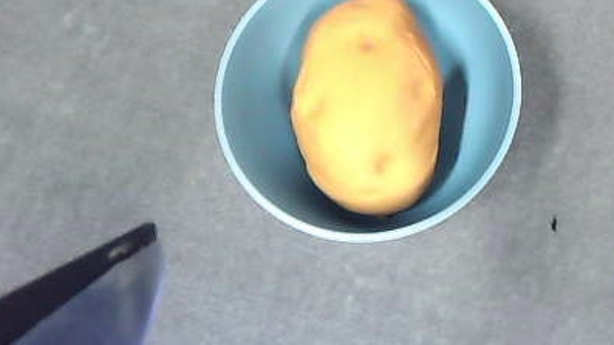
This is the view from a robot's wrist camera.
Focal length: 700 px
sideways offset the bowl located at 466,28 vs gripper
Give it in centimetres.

Right 3.0 centimetres.

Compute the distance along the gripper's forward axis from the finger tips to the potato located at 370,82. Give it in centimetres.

~14.5 centimetres.

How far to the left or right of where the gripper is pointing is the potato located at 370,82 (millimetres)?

Left 10 millimetres.

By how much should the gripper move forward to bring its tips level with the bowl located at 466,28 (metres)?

~0.181 metres.

